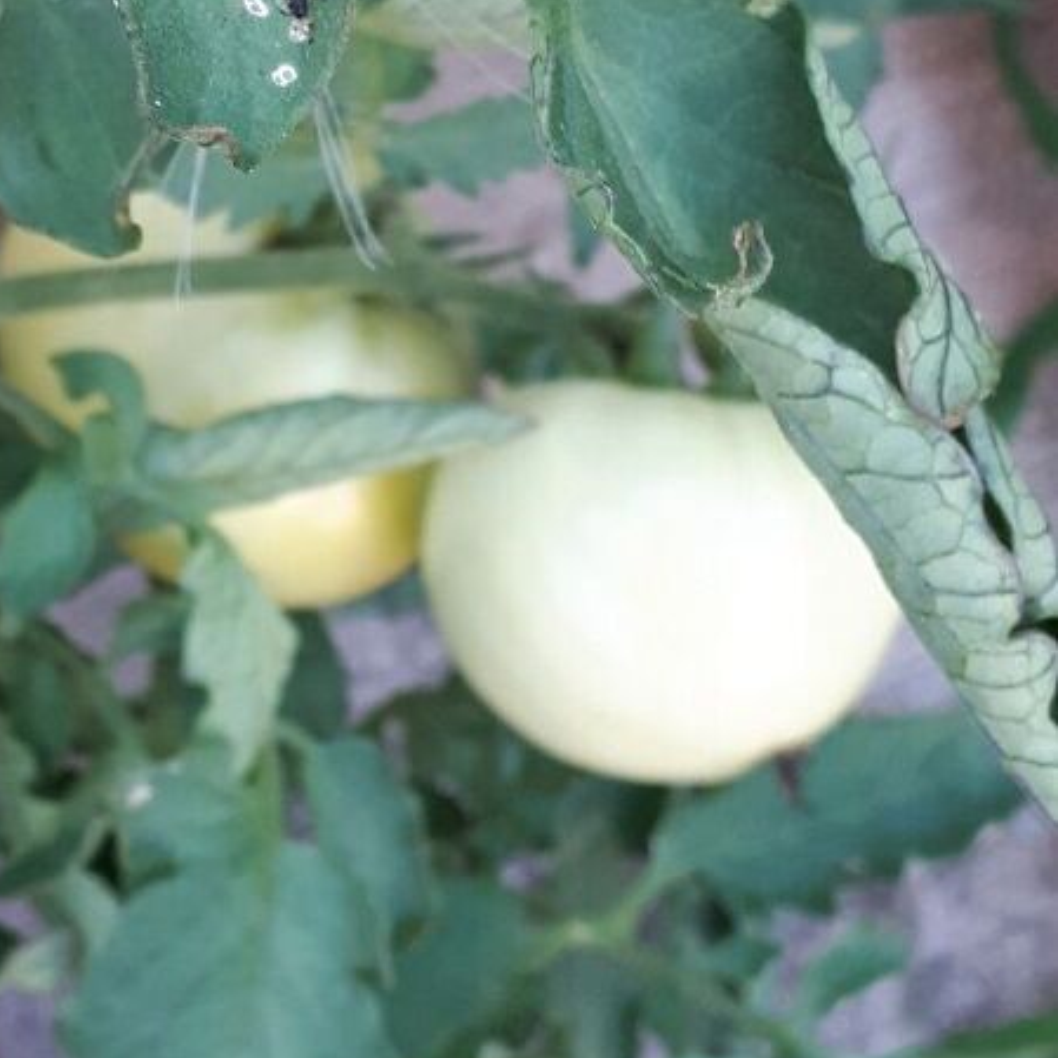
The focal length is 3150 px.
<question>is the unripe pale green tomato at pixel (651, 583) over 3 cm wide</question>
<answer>yes</answer>
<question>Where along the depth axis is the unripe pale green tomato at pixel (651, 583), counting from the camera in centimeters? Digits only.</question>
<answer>41.7</answer>
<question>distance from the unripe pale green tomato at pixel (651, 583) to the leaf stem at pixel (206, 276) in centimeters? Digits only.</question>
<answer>7.3</answer>
